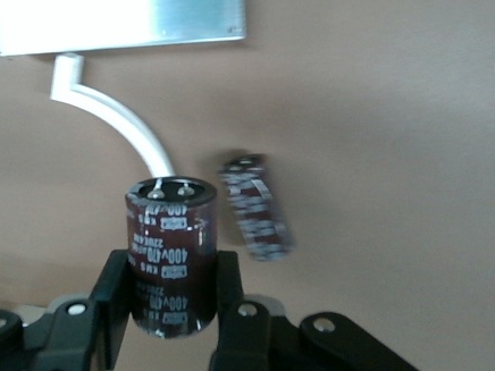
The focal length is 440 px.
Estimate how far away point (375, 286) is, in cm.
30.6
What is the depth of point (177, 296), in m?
0.137
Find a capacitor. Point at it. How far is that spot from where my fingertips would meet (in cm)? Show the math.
Where the fingertips would meet: pixel (172, 291), depth ≈ 16.4 cm
Capacitor: pixel (170, 254), depth ≈ 13.4 cm
Ahead = object depth − fingertip depth = 13.4 − 16.4 = -3.0 cm
Right of the fingertips ≈ 0.1 cm
Down from the fingertips ≈ -2.3 cm
Distance = √(ahead² + right² + down²) = √((-3.0)² + 0.1² + (-2.3)²) = 3.8 cm
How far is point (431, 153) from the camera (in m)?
0.289
